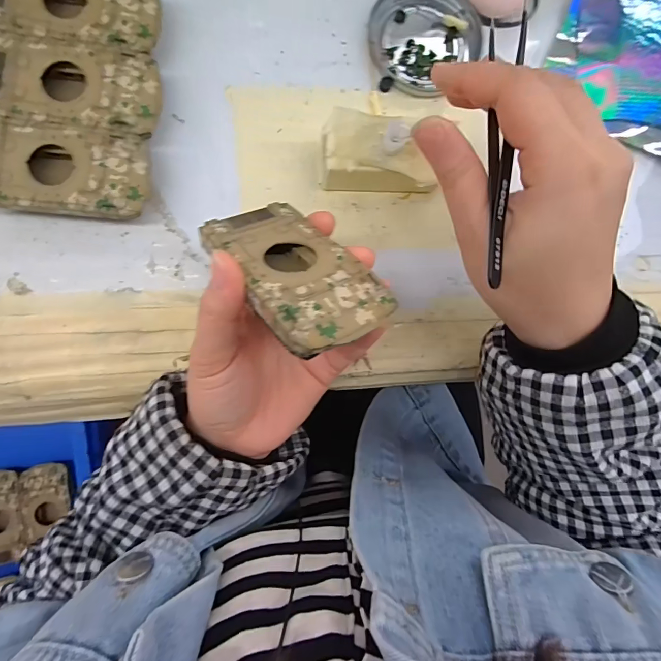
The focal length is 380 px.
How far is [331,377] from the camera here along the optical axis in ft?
0.726

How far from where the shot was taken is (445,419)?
42.9 cm

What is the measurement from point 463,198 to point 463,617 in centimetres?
19.0

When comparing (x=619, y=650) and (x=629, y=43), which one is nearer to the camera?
(x=619, y=650)

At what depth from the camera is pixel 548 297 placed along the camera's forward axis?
165 millimetres

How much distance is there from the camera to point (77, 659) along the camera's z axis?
0.511 feet

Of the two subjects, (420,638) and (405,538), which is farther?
(405,538)

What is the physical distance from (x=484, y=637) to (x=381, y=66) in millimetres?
327

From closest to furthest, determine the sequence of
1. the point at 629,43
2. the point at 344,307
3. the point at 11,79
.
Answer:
the point at 344,307 < the point at 11,79 < the point at 629,43

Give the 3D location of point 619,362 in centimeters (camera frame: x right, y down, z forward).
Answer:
(13.3, 1.4, 17.5)

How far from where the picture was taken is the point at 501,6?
25.0cm

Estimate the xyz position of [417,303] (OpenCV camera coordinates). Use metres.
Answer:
(0.059, -0.019, 0.257)

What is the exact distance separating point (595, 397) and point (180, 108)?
289mm

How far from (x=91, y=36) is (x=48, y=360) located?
0.633 ft

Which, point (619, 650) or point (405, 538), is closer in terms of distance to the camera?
point (619, 650)

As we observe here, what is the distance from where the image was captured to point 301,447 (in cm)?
25.5

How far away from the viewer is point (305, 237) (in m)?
0.185

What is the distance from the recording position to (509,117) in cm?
14.9

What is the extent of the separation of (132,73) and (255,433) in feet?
0.732

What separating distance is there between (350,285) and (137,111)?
0.582 ft

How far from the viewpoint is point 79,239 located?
0.790 feet

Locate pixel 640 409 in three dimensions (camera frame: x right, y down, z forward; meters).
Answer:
(0.139, 0.035, 0.172)

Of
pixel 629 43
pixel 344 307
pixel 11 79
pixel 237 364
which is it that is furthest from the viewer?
pixel 629 43
